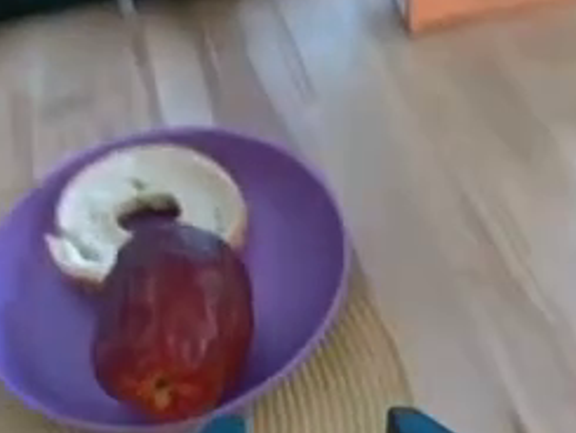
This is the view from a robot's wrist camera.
<question>Can you tell me if the apple is too wide for a gripper that opens to 3 cm? Answer yes or no.</question>
<answer>yes</answer>
<question>With the small purple plate located at column 29, row 309 as the goal, is the required motion of the apple to the left or to the right in the image?</question>
<answer>left</answer>
